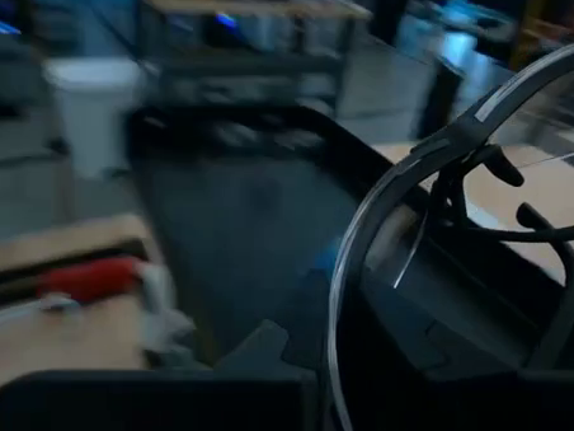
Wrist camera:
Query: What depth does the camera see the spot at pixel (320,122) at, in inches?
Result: Somewhere near 18.8 in.
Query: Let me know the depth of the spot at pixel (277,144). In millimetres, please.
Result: Looks like 446 mm.
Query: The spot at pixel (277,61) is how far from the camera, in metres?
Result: Roughly 2.478 m from the viewpoint.
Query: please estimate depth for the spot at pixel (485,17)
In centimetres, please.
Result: Approximately 233.8 cm.
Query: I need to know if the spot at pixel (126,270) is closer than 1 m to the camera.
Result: Yes
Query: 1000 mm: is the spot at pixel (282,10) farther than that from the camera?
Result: Yes
